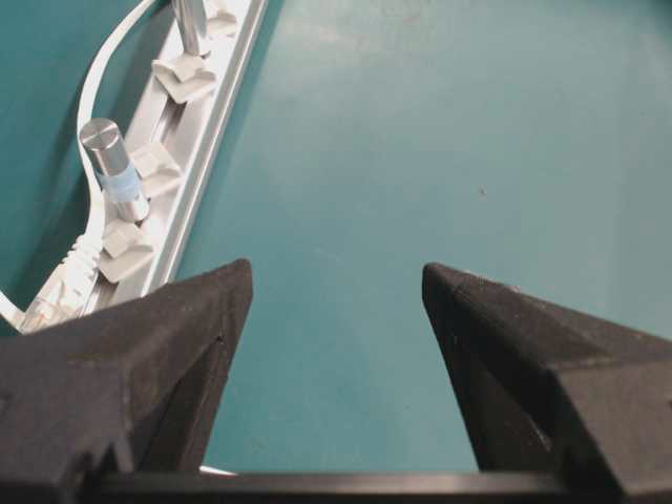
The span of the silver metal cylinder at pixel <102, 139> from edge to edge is 1 centimeter.
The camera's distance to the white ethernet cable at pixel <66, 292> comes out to 22 centimeters.
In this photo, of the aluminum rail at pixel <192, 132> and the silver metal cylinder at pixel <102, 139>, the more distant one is the aluminum rail.
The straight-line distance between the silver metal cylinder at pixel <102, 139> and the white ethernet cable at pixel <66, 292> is 5 centimeters.
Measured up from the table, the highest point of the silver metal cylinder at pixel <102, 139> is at 8 centimeters.
